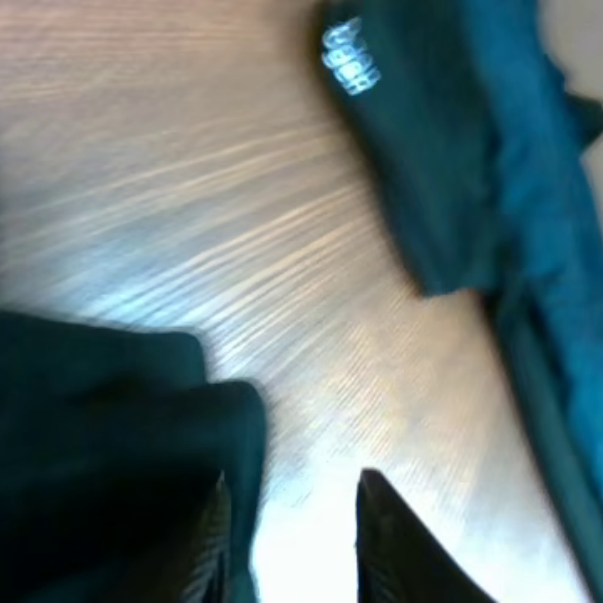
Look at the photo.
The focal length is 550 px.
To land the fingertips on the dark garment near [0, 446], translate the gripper 0.05 meters to the left, 0.01 meters up and 0.00 meters forward.
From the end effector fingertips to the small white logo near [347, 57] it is 0.18 meters.
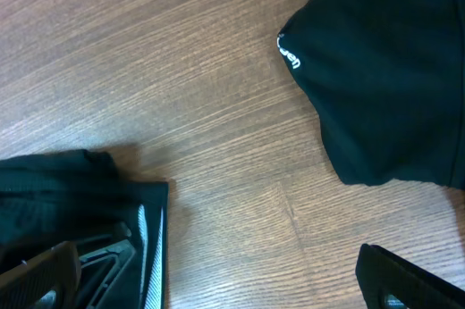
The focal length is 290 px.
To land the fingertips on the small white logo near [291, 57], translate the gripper 0.05 meters to the right, 0.05 meters up and 0.15 meters forward.
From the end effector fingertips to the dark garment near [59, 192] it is 0.20 meters.
